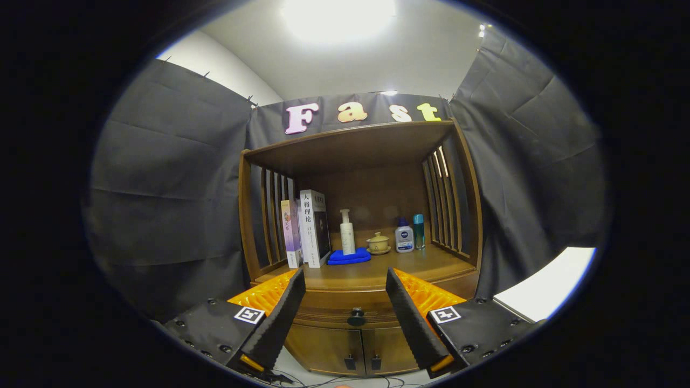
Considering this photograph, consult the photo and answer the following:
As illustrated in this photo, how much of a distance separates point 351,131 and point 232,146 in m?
1.040

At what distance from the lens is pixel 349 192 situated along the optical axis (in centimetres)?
70.6

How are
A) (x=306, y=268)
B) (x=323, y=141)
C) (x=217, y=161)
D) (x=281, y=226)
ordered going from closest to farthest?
(x=323, y=141), (x=306, y=268), (x=281, y=226), (x=217, y=161)

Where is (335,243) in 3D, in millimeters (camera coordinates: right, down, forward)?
(-54, 196, 688)

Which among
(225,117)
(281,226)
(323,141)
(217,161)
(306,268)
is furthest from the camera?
(225,117)

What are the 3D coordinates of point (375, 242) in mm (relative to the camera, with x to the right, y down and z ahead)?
(91, 158, 574)

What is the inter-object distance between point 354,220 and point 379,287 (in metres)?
0.388

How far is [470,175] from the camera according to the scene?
0.307 meters

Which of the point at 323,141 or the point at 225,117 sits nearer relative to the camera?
the point at 323,141

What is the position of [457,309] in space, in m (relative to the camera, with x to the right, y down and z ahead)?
(0.058, 0.066, 0.062)

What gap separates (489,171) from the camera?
88.8 cm

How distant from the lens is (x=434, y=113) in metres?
1.216

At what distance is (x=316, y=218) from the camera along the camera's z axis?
1.744 feet

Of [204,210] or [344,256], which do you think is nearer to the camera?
[344,256]

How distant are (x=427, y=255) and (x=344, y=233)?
0.283 meters

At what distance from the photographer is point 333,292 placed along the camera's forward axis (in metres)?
0.324

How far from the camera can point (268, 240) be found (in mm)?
479

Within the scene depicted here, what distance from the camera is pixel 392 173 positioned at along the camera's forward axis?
686 mm

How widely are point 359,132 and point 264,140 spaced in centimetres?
115.3

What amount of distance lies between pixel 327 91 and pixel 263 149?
96.93 inches

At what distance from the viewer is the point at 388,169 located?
0.690 m

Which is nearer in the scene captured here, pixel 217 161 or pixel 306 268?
pixel 306 268

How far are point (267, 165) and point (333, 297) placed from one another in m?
0.474
